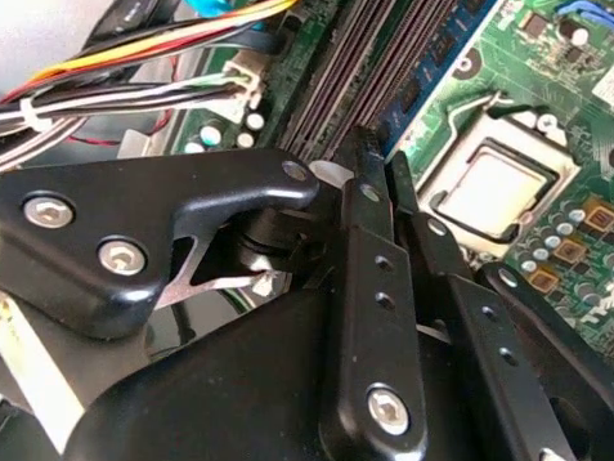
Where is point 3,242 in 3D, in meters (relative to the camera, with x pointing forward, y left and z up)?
(0.071, 0.041, -0.002)

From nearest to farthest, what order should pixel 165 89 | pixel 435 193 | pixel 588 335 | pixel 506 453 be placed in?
pixel 506 453, pixel 165 89, pixel 435 193, pixel 588 335

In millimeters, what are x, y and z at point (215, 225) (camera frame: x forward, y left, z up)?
(102, 18, 1)

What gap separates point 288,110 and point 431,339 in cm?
11.3

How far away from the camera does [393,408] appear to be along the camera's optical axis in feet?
0.224

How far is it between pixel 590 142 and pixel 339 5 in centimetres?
10.8

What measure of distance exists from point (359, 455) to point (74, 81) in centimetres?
12.2

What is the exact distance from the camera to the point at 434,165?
19.5cm

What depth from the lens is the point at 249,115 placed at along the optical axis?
0.602 ft

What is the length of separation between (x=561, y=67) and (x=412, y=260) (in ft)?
0.344

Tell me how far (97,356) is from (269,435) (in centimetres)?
2.7

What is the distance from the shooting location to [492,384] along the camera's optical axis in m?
0.079

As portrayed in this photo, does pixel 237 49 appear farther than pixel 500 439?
Yes

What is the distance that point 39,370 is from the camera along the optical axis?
0.072 metres

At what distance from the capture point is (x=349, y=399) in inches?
2.59

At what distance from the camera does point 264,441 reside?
0.210 ft

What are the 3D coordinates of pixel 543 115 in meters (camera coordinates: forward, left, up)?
(0.179, -0.086, 0.042)

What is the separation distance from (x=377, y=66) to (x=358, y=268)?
0.339 ft

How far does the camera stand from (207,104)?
157 mm

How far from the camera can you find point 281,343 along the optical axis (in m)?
0.079

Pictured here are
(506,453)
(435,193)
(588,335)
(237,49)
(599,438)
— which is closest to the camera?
(506,453)

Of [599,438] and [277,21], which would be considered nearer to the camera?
[599,438]

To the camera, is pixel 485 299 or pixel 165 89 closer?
pixel 485 299
